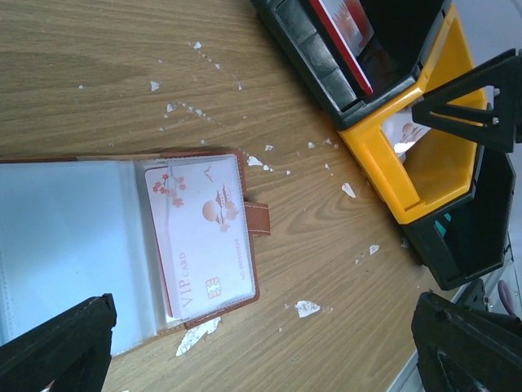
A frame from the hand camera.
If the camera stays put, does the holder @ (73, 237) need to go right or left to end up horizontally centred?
Right

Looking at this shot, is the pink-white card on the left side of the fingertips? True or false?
True

